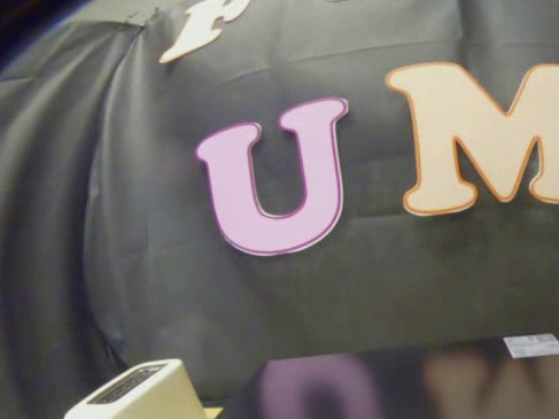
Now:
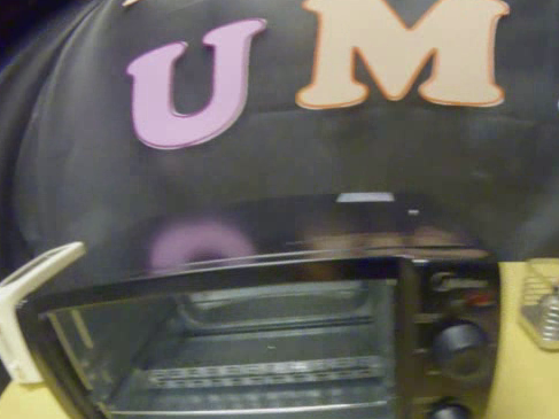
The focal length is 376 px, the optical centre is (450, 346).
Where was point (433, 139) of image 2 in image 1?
[547, 243]
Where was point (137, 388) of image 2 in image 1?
out of view
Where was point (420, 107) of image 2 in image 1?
[532, 207]
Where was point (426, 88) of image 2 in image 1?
[536, 185]
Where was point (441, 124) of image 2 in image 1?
[553, 225]
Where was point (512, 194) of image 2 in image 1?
out of view
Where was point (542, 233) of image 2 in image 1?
out of view
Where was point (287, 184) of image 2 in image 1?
[403, 298]
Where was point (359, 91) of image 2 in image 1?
[469, 192]
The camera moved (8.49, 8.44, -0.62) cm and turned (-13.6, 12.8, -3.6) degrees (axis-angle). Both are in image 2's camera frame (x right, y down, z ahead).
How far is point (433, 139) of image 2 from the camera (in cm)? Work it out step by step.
In image 1: (547, 243)
Lens distortion: too large to triangulate
Depth: about 57.6 cm
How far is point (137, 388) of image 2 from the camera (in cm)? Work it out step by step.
In image 1: out of view, so can't triangulate
Depth: about 25.5 cm
